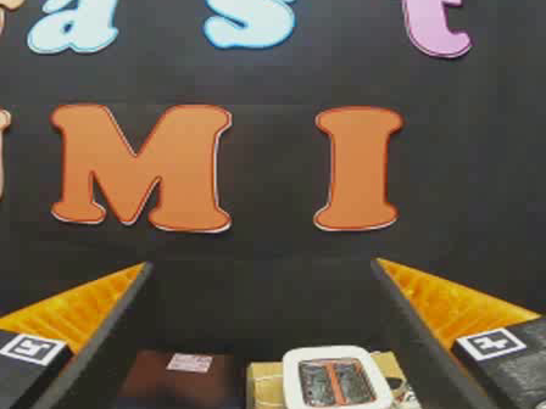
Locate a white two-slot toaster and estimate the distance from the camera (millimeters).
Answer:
(334, 396), 466 millimeters

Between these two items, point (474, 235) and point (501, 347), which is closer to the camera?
point (501, 347)

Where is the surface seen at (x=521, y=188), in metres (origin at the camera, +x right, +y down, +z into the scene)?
(0.568, -0.015, 0.794)

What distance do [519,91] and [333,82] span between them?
46.8cm

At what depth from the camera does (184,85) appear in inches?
29.05

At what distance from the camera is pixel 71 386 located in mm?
77

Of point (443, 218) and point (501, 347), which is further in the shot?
point (443, 218)

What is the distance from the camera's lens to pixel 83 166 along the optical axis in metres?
0.74

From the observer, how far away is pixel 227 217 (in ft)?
2.49

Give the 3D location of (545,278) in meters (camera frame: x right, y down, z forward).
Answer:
(0.671, 0.250, 0.819)

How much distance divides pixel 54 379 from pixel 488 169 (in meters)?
0.89

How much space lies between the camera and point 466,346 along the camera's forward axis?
0.09 meters

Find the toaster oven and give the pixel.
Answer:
(187, 396)

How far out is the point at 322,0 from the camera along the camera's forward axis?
73.9 centimetres

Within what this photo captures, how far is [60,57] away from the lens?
725mm

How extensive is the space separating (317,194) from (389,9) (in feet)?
1.61

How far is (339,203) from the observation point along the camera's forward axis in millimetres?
770

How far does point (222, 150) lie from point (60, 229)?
15.60 inches
